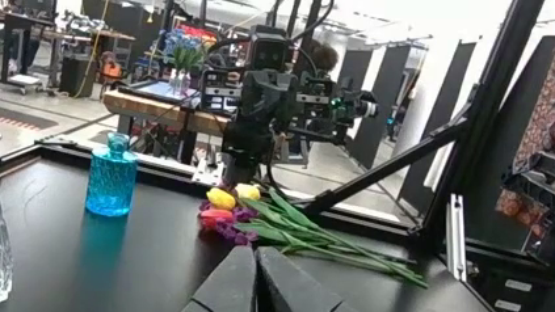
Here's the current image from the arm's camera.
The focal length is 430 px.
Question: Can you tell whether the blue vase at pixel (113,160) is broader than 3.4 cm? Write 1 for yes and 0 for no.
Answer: 1

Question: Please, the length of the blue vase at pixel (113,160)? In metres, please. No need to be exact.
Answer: That's around 0.12 m.

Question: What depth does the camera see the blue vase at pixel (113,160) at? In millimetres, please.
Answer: About 577 mm.

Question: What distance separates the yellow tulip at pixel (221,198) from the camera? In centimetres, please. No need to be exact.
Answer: Estimated at 66 cm.

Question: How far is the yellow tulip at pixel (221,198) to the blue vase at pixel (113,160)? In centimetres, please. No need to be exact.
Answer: Looks like 18 cm.

